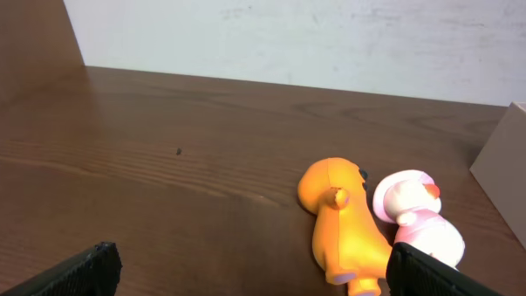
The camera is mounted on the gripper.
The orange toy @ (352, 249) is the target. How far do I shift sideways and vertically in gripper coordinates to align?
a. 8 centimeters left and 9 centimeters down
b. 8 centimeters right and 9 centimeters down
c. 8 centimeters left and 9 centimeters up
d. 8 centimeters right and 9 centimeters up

b

